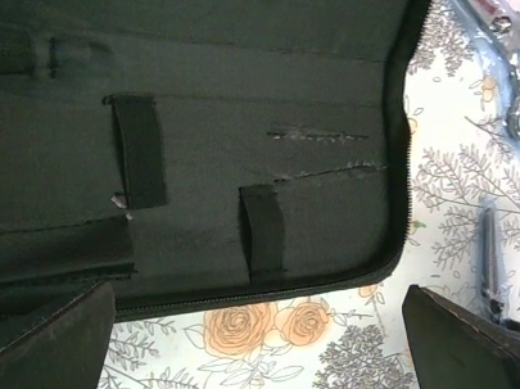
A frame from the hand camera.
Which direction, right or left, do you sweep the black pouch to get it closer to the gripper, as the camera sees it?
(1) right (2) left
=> 1
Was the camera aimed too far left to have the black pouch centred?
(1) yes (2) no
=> 2
